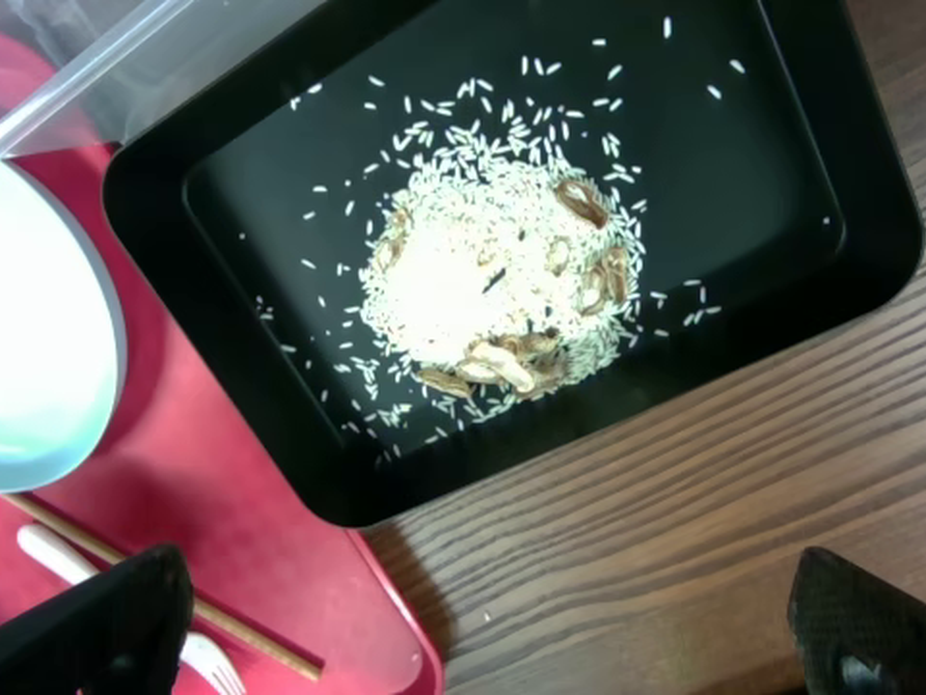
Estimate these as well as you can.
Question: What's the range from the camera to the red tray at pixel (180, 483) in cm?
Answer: around 33.4 centimetres

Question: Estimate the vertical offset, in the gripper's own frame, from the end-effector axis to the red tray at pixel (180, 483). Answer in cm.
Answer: down: 13.5 centimetres

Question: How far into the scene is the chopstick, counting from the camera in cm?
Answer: around 35.9 centimetres

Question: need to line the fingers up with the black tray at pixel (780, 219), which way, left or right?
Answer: right

